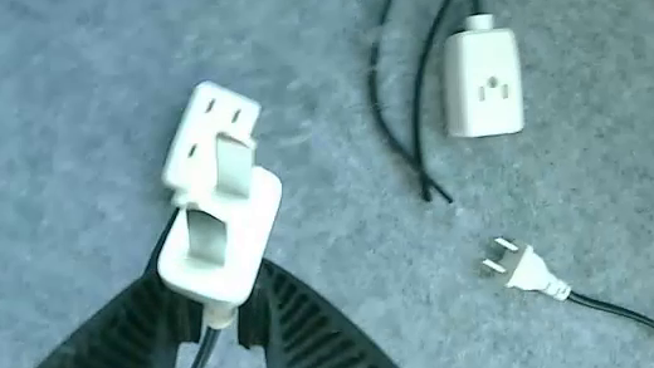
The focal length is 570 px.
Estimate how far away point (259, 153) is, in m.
0.270
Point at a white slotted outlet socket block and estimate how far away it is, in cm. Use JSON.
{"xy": [216, 111], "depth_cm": 24.5}
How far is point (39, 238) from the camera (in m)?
0.261
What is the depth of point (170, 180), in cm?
24.7
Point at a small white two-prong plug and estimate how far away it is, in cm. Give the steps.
Location: (521, 263)
Opposite edges: (513, 287), (541, 258)
Span in the image = sqrt((541 - 513)**2 + (287 - 258)**2) = 40 px
Actual span ~ 2.0 cm
Depth = focal length * actual span / span in the image = 570 * 2.0 / 40 = 28.5 cm
